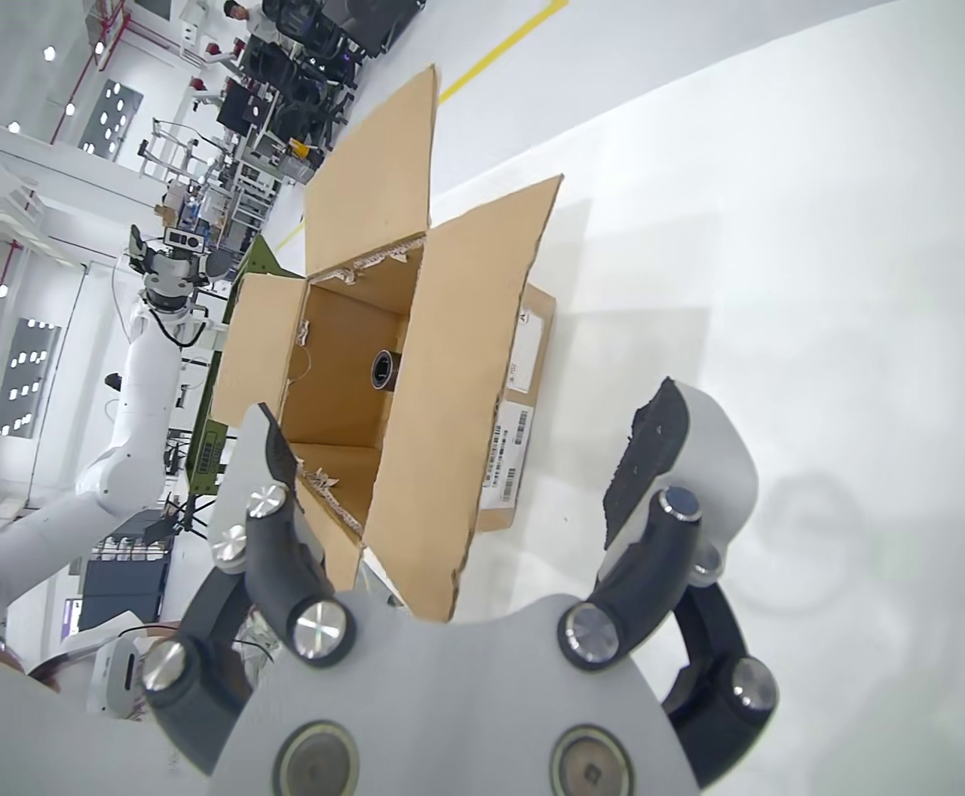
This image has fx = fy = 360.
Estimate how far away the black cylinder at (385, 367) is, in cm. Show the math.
True size ~ 4.9 cm
Edge pixels: (380, 390), (389, 351)
Size in the image = sqrt((389 - 380)**2 + (390 - 351)**2) = 40 px
Distance from the camera = focal length * true size / size in the image = 360 * 4.9 / 40 = 44.1 cm
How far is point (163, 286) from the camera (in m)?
0.587
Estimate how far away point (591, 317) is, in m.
0.331
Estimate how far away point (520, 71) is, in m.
1.595
